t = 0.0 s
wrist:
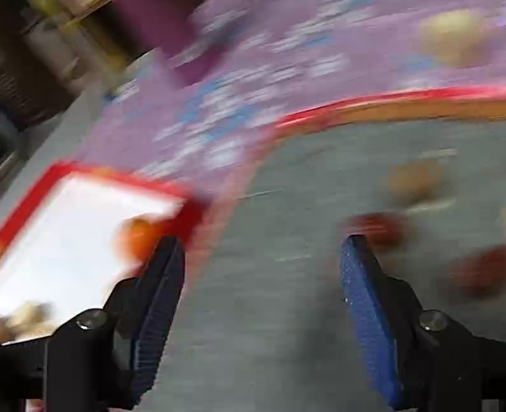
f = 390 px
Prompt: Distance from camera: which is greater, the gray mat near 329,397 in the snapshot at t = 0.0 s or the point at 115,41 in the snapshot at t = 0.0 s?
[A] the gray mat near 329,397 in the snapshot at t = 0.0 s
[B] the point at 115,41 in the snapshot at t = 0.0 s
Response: B

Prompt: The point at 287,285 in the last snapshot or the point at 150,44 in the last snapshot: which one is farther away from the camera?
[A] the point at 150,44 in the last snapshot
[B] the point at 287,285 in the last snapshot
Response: A

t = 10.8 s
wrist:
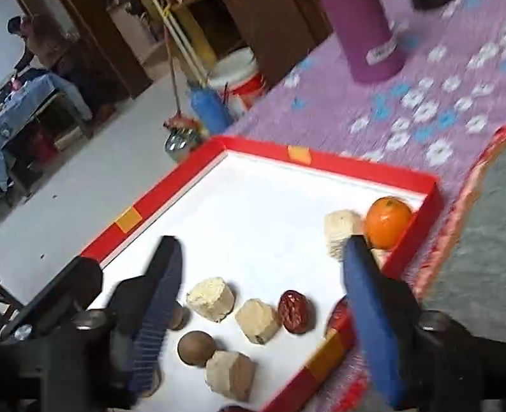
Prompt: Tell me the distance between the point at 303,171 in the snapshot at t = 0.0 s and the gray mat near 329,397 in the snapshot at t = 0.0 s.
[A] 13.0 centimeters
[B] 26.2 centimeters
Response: A

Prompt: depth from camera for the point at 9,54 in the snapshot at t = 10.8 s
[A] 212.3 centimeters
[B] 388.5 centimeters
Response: B

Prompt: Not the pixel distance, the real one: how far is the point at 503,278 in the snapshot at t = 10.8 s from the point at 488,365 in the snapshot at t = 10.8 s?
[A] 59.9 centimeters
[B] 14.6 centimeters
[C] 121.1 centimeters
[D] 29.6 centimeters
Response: B

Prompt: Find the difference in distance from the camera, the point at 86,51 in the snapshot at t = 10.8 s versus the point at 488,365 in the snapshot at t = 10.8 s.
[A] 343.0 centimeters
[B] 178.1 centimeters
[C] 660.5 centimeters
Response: A

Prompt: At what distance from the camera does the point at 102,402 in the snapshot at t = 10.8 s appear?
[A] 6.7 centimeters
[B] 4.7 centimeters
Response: A

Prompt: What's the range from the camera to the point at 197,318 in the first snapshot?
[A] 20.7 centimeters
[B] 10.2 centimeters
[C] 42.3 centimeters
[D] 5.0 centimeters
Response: A

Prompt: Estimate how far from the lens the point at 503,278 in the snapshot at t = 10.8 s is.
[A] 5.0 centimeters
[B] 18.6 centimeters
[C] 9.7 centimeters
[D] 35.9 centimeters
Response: B

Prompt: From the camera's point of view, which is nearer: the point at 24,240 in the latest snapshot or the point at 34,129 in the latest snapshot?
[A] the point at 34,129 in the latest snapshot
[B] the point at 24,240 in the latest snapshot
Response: B

